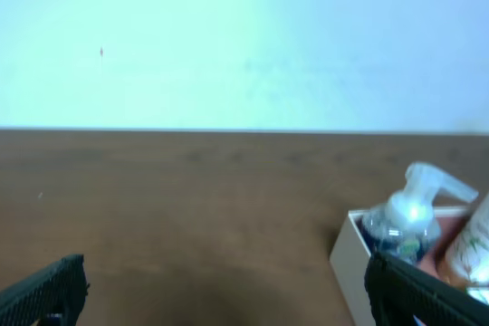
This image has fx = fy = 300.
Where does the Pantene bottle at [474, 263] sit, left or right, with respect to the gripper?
right

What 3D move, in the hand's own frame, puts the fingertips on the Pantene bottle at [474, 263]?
right: 282 millimeters; down: 169 millimeters; forward: 171 millimeters

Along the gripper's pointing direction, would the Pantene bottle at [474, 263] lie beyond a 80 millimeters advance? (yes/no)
yes

